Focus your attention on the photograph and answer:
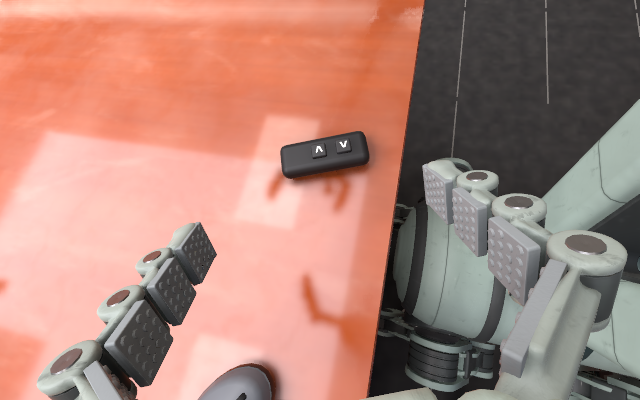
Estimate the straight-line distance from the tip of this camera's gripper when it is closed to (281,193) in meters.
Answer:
0.17

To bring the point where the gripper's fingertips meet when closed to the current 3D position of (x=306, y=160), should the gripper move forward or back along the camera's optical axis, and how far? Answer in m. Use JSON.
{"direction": "forward", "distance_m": 0.148}

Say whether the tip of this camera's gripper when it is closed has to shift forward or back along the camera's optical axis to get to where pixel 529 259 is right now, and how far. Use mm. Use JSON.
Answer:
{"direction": "back", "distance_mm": 72}

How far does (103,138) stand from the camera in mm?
377

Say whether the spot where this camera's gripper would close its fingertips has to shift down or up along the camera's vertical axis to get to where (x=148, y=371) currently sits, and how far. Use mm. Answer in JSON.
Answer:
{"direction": "down", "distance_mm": 51}

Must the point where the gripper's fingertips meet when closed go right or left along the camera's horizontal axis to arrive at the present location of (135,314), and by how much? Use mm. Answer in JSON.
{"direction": "left", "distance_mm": 58}

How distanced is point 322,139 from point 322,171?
3.5 cm

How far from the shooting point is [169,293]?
0.367ft

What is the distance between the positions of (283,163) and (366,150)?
0.289 feet

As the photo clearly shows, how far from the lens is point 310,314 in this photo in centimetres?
26.7

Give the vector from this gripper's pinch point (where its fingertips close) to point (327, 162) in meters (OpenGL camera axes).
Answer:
(0.011, 0.045, -0.144)

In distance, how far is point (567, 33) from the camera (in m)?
1.19

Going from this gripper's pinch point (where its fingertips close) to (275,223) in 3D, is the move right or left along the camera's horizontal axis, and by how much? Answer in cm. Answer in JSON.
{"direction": "left", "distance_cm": 4.4}

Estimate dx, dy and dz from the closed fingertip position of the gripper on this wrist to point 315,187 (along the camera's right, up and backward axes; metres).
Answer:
(-0.002, 0.020, -0.158)

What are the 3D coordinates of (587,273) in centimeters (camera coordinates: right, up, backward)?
(6.3, -1.7, -6.7)

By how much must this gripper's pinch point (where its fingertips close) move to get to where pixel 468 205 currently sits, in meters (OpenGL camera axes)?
(0.057, 0.004, 0.046)

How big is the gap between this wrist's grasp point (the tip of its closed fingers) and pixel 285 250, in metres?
0.15

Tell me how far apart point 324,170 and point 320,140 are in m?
0.03

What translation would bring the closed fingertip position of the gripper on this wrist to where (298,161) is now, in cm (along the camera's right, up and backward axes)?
(-1.9, 4.7, -14.9)

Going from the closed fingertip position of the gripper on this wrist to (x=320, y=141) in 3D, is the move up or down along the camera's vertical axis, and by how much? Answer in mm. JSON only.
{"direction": "up", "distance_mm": 68}
